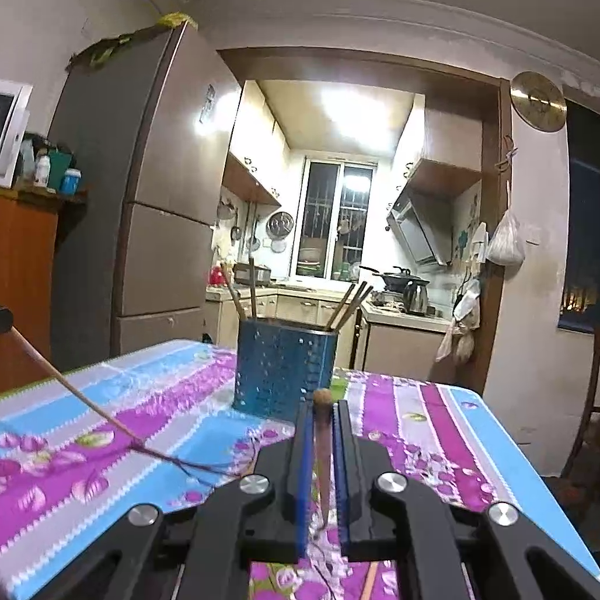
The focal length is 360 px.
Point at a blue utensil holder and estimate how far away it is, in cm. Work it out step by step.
Location: (284, 359)
Opposite edges: (276, 418), (289, 321)
Size in pixels = √((289 − 276)² + (418 − 321)²) = 98 px
Physical size ≈ 14.5 cm
Depth = focal length × physical size / size in pixels = 360 × 14.5 / 98 = 53.3 cm
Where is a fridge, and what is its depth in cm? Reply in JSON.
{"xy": [138, 119], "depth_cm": 89.3}
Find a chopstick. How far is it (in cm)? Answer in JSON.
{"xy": [372, 569], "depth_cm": 23.5}
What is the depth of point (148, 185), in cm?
96.1
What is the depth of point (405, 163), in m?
2.23
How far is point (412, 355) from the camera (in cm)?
186.8
